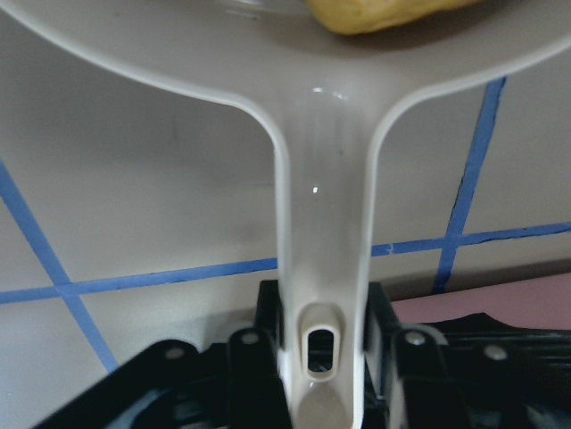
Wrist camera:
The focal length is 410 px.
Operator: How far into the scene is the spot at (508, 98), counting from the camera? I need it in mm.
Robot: around 196 millimetres
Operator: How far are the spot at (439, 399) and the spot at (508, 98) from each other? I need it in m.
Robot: around 0.164 metres
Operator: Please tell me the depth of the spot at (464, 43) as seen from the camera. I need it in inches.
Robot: around 5.4 inches
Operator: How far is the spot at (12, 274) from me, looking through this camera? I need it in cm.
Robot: around 21.5 centimetres
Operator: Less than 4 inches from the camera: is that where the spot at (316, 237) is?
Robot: nope
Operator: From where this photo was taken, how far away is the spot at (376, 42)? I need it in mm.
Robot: around 146 millimetres
